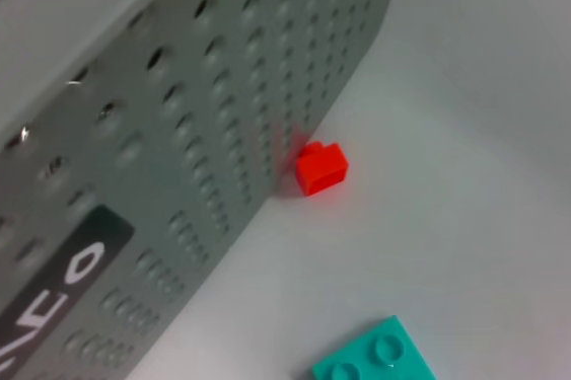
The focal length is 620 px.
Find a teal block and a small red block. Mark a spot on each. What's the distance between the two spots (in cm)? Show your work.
Teal block: pixel (378, 374), depth ≈ 18.5 cm
Small red block: pixel (322, 166), depth ≈ 20.0 cm
Difference in the image plane ≈ 6.4 cm
Depth difference = 20.0 − 18.5 = 1.5 cm
Straight-line distance = √(difference in the image plane² + depth difference²) = √(6.4² + 1.5²) = 6.6 cm
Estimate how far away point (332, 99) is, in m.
0.21
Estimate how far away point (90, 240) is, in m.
0.10
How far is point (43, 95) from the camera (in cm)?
6.2
